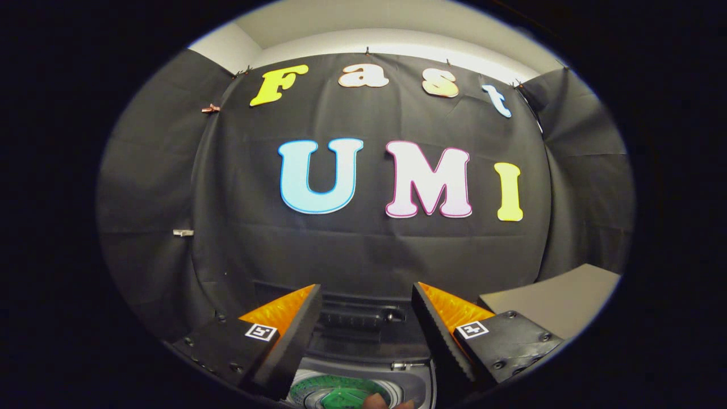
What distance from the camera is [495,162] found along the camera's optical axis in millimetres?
657

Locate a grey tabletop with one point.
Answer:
(559,298)

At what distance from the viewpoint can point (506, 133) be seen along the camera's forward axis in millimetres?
651

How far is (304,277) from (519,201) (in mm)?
996

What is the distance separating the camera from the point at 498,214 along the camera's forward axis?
0.655 metres

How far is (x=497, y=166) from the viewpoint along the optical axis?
0.656m

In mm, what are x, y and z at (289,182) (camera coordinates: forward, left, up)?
(631, 284, 127)

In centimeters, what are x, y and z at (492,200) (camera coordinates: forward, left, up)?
(65.8, -52.3, 5.8)

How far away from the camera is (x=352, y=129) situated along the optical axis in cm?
64.5

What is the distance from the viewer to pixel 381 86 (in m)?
0.650

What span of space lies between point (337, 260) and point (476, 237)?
55.1 centimetres

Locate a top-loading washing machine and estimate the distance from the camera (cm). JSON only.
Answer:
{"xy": [369, 326], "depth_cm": 24.4}

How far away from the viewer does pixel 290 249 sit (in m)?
0.625

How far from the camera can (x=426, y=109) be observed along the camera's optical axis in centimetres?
65.4

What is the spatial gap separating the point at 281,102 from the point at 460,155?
827 mm

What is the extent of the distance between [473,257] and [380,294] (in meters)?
0.407
